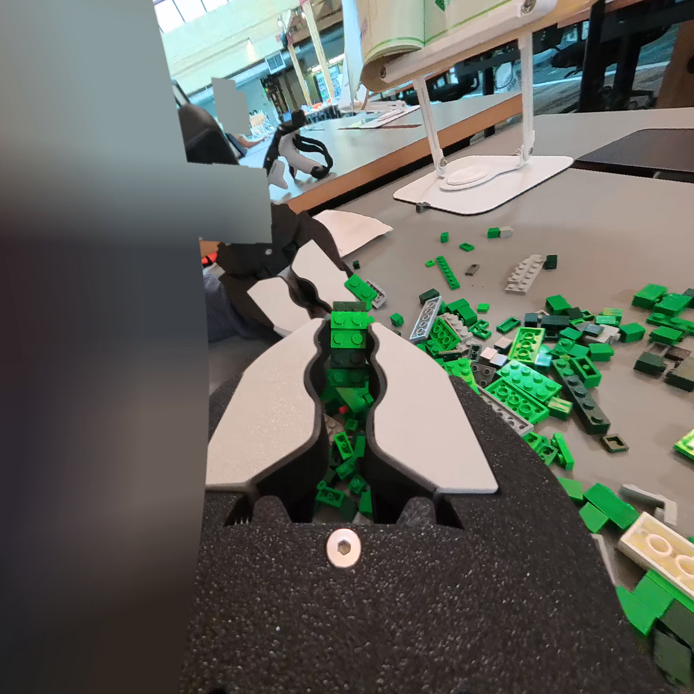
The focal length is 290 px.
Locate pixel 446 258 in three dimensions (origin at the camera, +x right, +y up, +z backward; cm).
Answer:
(10.9, 9.7, -32.0)

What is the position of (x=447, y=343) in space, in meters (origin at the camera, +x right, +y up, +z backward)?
(0.076, 0.003, -0.219)

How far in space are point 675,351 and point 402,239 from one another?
292 millimetres

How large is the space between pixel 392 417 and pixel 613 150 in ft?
1.659

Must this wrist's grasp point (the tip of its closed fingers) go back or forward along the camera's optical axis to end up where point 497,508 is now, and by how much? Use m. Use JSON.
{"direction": "back", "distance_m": 0.084}

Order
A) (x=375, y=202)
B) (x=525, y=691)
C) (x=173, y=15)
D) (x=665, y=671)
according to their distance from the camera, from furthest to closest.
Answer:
1. (x=173, y=15)
2. (x=375, y=202)
3. (x=665, y=671)
4. (x=525, y=691)

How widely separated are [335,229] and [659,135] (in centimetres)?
41.9

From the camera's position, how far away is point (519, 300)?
0.237 meters

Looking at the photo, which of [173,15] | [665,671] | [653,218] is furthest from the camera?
[173,15]

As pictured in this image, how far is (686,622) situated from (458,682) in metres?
0.124

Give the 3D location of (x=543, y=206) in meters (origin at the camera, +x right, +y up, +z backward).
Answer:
(0.223, 0.159, -0.329)

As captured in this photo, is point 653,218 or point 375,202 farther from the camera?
point 375,202

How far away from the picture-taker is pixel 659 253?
222 millimetres

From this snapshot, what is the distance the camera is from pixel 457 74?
231.9cm

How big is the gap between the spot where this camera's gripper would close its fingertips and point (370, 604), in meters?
0.111

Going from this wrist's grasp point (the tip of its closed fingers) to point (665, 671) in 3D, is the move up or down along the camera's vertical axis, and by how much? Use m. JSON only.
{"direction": "down", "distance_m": 0.111}

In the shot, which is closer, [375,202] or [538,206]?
[538,206]

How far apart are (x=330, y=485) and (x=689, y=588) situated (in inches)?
5.83

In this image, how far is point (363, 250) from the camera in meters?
0.405

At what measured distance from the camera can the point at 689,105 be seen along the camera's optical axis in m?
1.746

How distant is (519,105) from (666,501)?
740 millimetres

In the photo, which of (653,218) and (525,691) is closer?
(525,691)

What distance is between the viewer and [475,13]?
0.313 metres

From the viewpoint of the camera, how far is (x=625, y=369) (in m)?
0.169

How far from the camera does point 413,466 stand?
0.219 ft

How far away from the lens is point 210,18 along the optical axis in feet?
14.347

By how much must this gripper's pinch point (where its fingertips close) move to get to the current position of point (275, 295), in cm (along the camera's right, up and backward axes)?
(-5.2, 2.8, -6.7)
